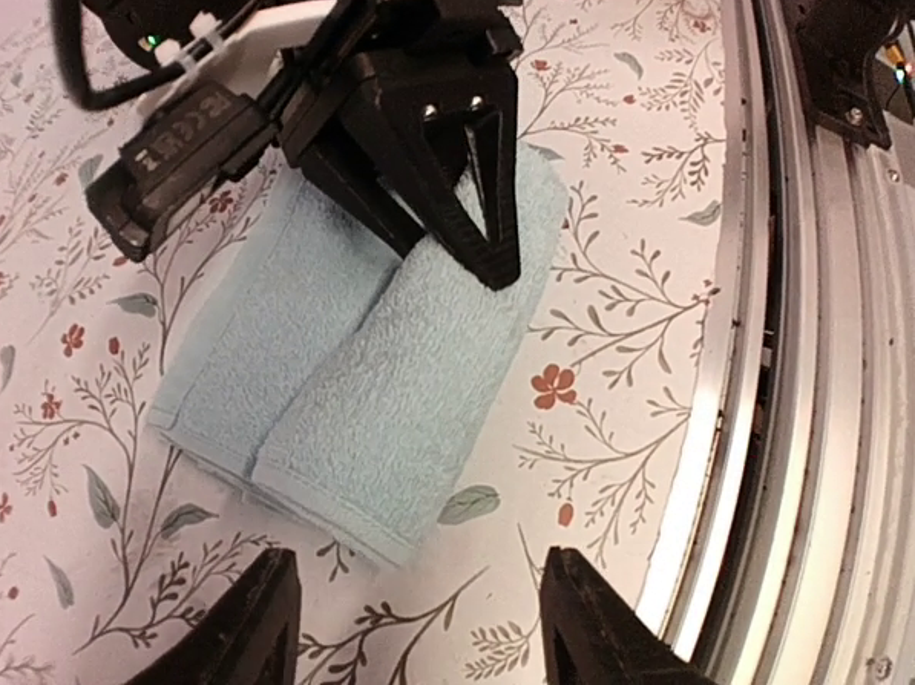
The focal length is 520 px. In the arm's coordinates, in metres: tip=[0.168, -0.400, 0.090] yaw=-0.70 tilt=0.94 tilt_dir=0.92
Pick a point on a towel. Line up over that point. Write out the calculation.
Towel: at (334, 379)
Spot straight below the gripper: (438, 571)
Error right in the image ≈ -0.028 m
Error up in the image ≈ 0.057 m
Image right, in the arm's axes = (cos(yaw), sin(yaw)) = (cos(-0.70), sin(-0.70)) = (0.765, -0.644)
Image up, in the arm's axes = (-sin(yaw), cos(yaw)) = (0.644, 0.765)
Move = error right * image right + error up * image up = -0.028 * (0.765, -0.644) + 0.057 * (0.644, 0.765) = (0.015, 0.062) m
Goal = tip + move = (0.168, -0.400) + (0.015, 0.062) = (0.183, -0.338) m
Distance to move = sqrt(0.015^2 + 0.062^2) = 0.064 m
Lined up to begin with (within 0.02 m)? 0.064 >= 0.02, so no
